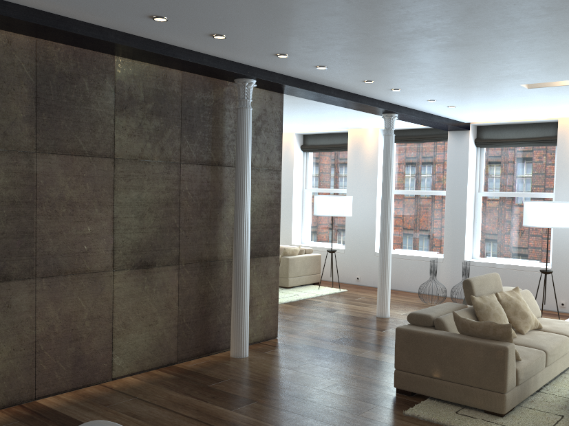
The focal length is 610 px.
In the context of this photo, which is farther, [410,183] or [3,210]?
[410,183]

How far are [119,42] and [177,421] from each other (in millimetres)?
3002

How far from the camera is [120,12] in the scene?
175 inches

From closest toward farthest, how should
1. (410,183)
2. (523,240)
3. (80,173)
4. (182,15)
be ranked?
(182,15) → (80,173) → (523,240) → (410,183)

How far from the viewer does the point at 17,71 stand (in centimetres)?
479

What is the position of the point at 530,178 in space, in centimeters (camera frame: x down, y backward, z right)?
(-56, -998, 408)

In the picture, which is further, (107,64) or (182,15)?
(107,64)

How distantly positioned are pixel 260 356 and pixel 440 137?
19.9 feet

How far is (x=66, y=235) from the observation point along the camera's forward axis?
5143 millimetres

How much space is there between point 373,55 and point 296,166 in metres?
7.33

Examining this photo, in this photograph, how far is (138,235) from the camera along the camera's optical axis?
18.7 feet

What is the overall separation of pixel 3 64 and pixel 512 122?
25.7 feet

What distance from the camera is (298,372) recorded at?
5.88 metres

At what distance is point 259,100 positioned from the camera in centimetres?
688

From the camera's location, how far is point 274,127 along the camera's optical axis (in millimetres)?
7090

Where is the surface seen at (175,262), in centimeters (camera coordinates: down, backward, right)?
(49, -605, -107)

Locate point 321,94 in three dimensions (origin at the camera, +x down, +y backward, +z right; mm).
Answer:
(-1374, -7093, 432)

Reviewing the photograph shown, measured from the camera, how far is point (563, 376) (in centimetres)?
584

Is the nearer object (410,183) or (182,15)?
(182,15)

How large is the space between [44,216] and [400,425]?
3258mm

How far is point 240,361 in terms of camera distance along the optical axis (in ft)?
20.5

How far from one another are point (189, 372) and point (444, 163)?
684 cm

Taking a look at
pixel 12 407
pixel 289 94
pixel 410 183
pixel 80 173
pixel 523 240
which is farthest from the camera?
pixel 410 183
